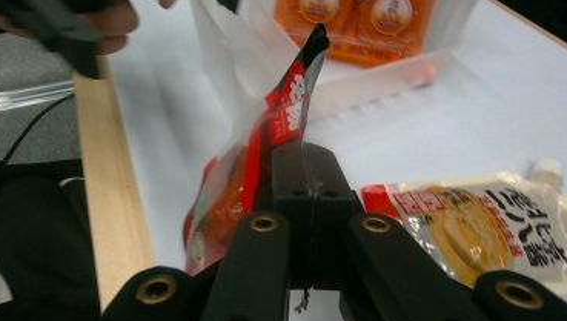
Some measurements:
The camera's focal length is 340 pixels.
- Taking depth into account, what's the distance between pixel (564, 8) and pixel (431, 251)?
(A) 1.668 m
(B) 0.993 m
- A
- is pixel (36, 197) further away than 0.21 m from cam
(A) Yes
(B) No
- A
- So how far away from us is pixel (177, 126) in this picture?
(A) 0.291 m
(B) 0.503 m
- A
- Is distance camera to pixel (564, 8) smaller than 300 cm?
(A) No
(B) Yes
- B
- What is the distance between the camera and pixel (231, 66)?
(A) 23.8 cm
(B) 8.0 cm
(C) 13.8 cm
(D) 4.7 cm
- A
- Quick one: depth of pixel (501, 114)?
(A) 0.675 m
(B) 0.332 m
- B
